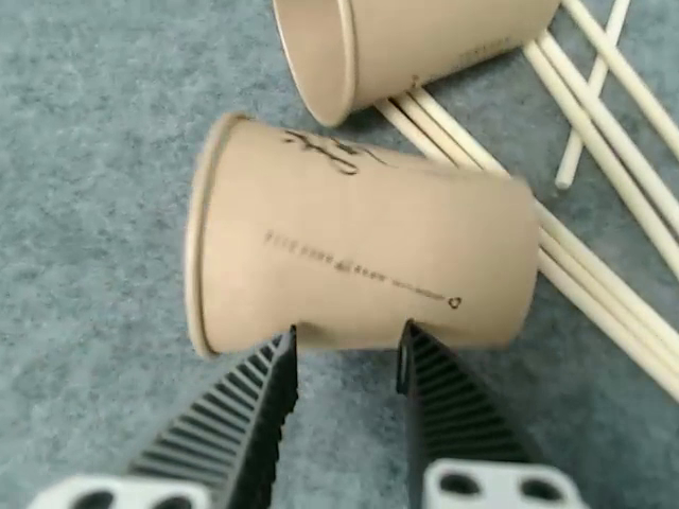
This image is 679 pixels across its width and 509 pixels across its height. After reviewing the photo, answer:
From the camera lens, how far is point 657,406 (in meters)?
0.149

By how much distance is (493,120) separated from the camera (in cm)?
18.4

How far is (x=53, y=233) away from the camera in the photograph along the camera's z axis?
18.9 cm

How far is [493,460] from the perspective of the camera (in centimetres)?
8.0

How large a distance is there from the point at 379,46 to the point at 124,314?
127mm

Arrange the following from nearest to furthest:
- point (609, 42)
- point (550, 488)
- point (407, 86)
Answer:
point (550, 488), point (407, 86), point (609, 42)

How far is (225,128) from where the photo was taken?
0.122 metres

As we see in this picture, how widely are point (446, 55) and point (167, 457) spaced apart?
0.438 ft

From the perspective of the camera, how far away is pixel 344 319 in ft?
0.399

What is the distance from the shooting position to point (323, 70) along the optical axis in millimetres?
183

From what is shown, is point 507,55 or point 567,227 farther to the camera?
point 507,55

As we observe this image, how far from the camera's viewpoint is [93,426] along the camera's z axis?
165 mm

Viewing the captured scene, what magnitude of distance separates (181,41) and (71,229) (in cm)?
9.4

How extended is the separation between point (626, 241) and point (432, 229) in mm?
91

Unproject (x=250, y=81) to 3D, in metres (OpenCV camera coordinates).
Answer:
(-0.037, -0.074, 0.201)

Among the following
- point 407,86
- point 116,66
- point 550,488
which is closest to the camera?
point 550,488

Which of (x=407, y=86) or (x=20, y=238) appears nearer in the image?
(x=407, y=86)

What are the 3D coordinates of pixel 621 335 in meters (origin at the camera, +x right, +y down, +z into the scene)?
(0.089, 0.025, 0.151)

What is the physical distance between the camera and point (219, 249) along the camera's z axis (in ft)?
0.374

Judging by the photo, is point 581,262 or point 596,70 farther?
point 596,70

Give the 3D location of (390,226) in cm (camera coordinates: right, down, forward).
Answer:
(1.3, -0.7, 11.5)

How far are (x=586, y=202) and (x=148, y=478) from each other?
161 millimetres

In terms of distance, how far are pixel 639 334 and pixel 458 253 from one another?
0.258 ft
